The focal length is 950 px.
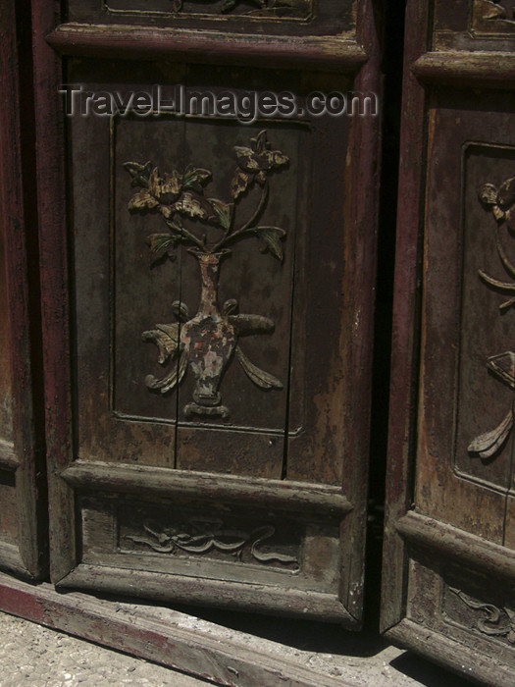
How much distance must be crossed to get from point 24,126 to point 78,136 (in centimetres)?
15

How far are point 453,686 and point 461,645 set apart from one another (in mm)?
128

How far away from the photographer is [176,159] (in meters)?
2.21

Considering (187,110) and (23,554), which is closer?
(187,110)

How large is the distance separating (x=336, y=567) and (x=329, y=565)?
21mm

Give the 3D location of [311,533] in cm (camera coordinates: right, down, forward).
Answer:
(13, 47, 234)

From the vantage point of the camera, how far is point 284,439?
2.30m

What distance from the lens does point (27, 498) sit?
2.51 meters

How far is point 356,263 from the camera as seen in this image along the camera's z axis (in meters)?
2.15

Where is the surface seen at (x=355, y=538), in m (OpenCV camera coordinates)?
(0.24, 0.47, 2.29)

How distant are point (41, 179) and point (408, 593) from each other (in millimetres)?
1319

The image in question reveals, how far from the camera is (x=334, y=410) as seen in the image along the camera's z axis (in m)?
2.26

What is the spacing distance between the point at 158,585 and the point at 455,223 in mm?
1179

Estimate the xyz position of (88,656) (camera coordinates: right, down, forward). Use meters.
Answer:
(-0.43, 0.80, 2.46)

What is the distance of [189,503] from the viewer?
239cm

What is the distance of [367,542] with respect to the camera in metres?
2.46

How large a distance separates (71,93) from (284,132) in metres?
0.51

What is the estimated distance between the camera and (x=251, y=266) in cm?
224

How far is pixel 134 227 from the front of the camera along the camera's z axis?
7.46 feet
